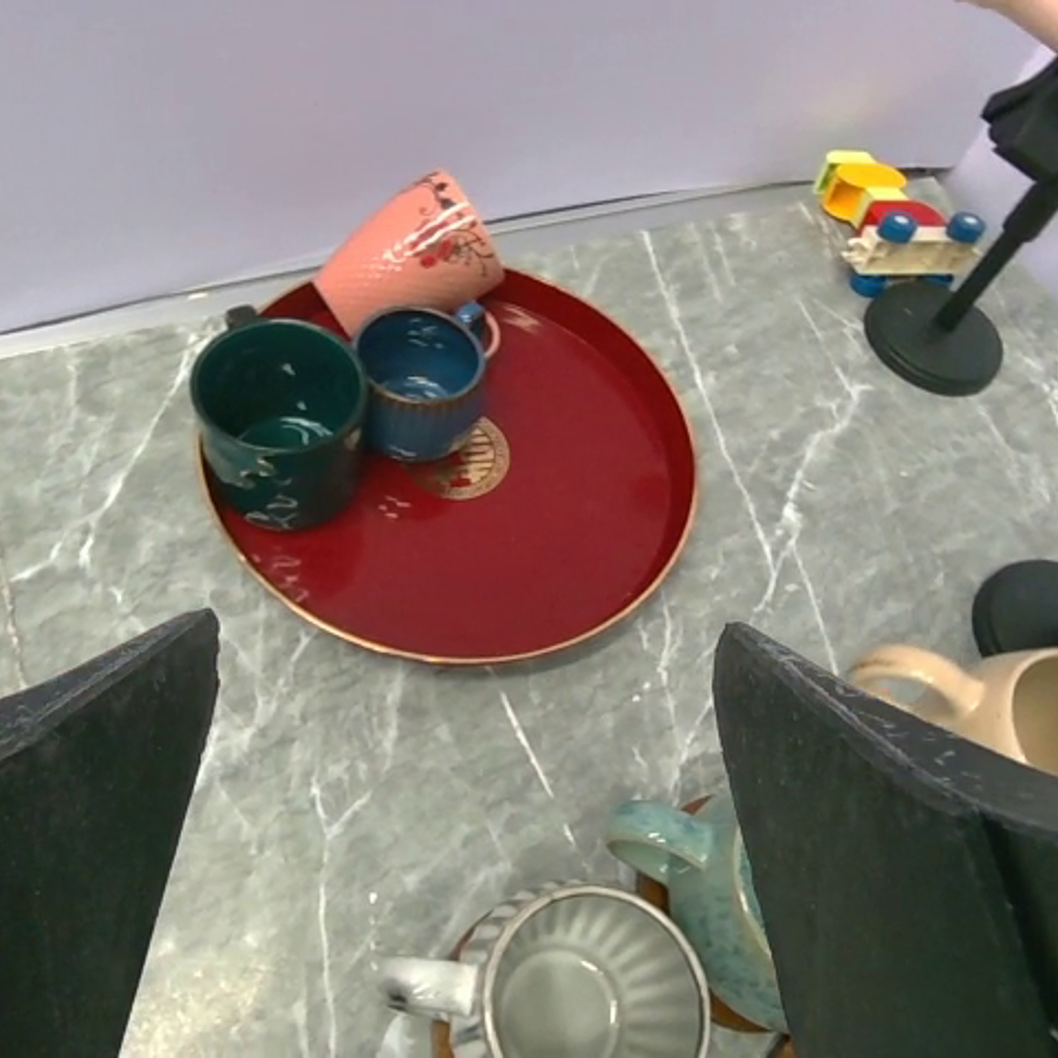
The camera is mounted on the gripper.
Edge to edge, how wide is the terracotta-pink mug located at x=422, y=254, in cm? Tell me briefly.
About 6.8 cm across.
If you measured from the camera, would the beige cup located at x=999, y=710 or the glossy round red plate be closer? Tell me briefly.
The closer one is the beige cup.
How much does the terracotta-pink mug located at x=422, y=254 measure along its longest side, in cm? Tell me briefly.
I'd guess 10.4 cm.
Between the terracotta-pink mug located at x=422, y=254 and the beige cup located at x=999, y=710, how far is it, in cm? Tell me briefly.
roughly 38.4 cm
